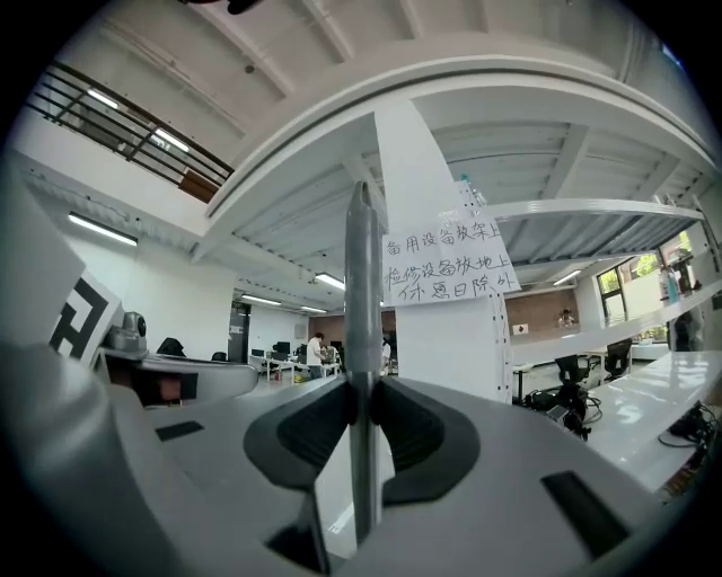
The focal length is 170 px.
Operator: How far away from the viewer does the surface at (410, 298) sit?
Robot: 369 millimetres
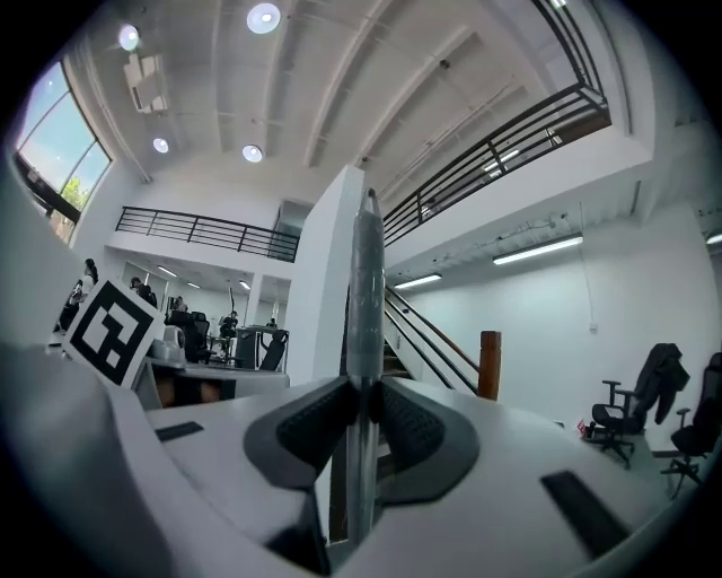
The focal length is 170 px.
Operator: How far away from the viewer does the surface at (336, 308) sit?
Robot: 604 millimetres
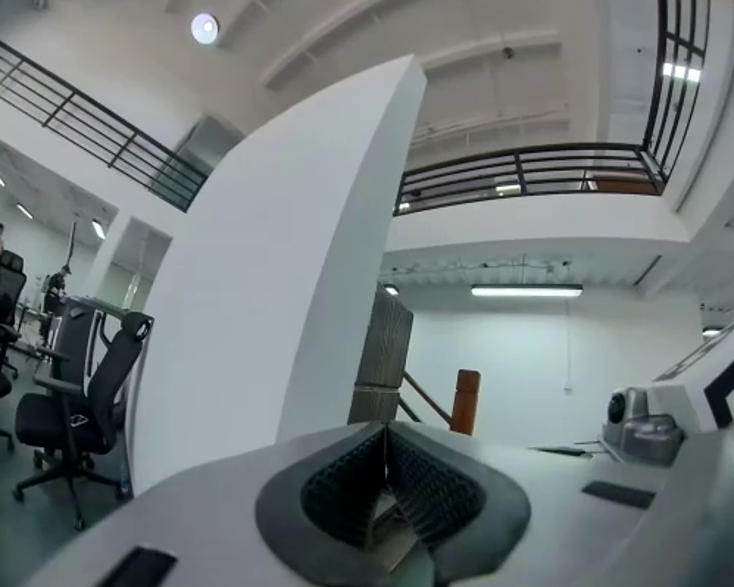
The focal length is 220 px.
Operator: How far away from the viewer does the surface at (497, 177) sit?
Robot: 2064 millimetres
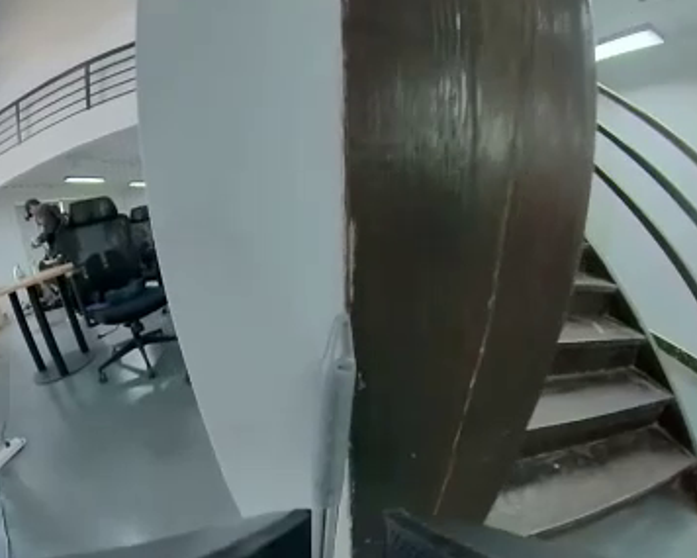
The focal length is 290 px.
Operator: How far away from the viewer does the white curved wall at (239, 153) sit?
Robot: 136 millimetres
